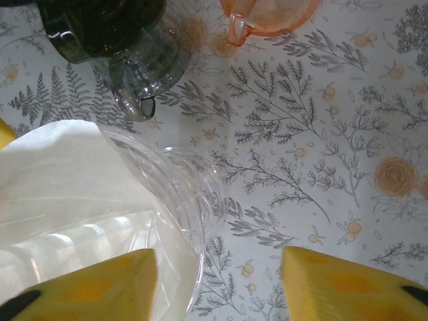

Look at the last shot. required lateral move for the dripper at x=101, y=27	Left
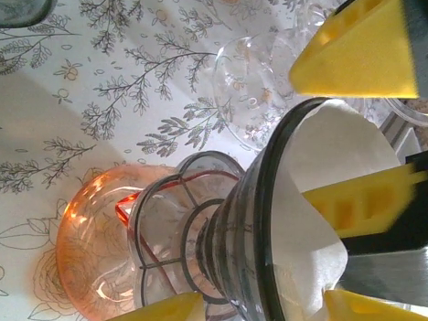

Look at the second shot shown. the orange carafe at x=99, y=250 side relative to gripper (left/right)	Left
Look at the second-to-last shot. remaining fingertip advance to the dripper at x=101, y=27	135 millimetres
